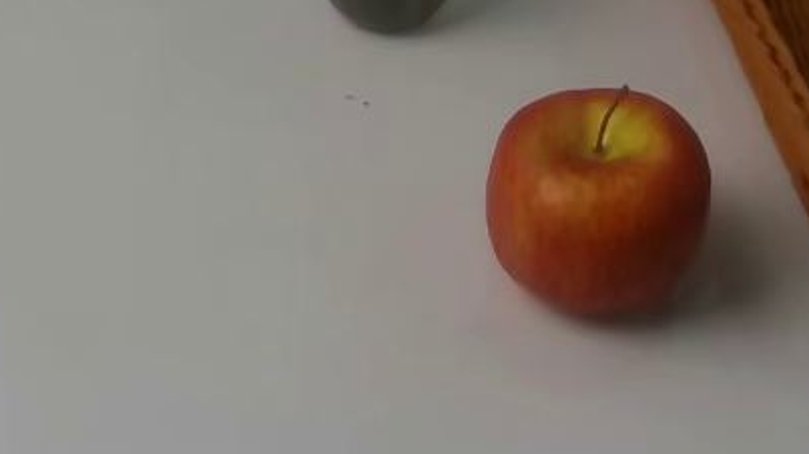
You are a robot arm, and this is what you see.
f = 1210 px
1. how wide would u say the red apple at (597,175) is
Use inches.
3.0 in
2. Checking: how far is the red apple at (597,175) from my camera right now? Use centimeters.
41.8 cm
